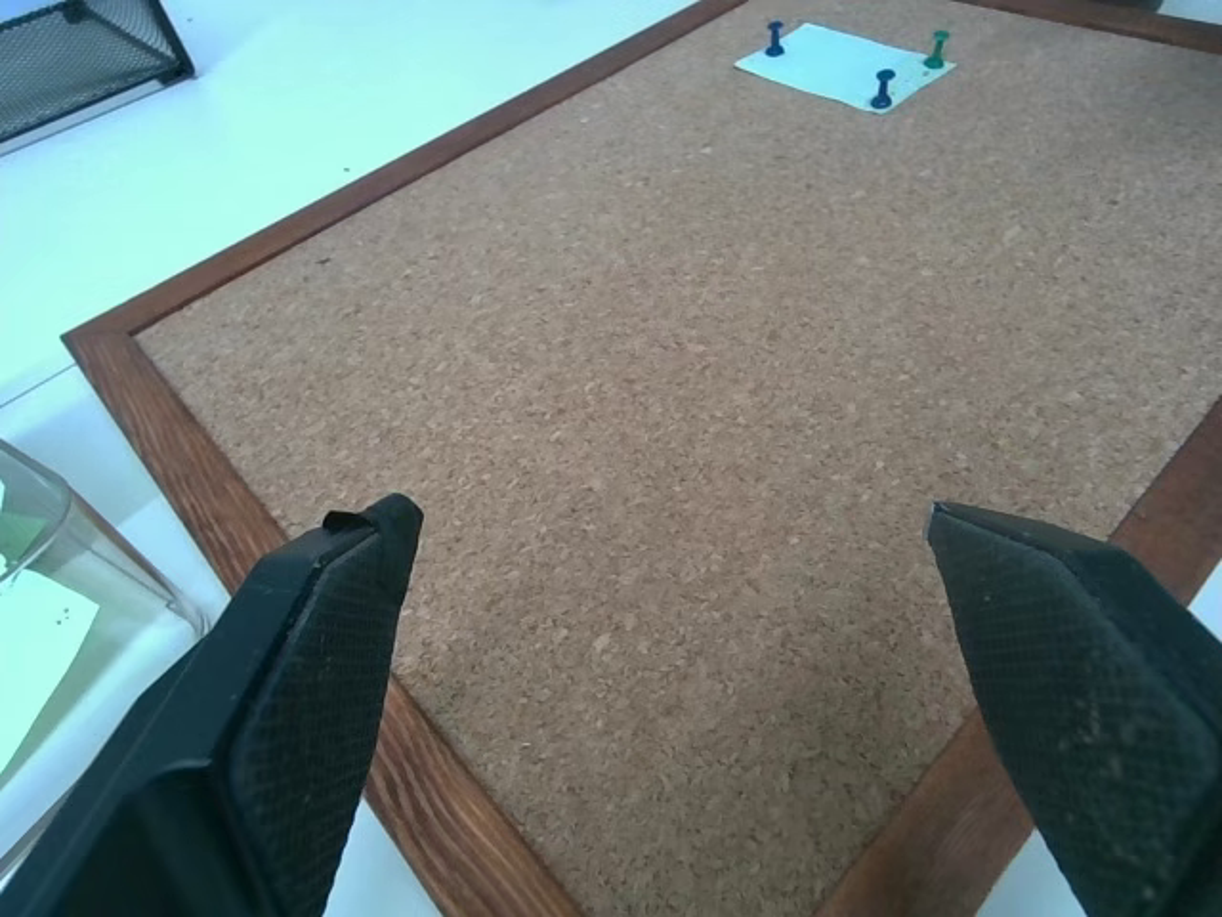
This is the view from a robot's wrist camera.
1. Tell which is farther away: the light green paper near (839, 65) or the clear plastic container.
The light green paper
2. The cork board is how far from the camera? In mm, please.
204 millimeters
